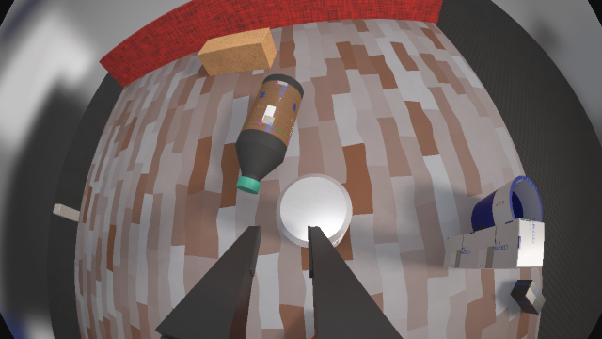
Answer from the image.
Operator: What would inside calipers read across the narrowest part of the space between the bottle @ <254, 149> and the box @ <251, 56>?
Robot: about 3.9 inches
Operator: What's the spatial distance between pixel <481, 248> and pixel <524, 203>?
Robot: about 4.9 inches
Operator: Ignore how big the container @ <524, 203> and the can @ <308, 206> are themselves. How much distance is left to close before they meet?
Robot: about 7.5 inches
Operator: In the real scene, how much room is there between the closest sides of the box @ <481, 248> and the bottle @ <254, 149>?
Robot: about 9.8 inches
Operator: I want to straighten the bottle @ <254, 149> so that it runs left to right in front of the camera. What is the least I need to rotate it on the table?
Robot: about 77 degrees
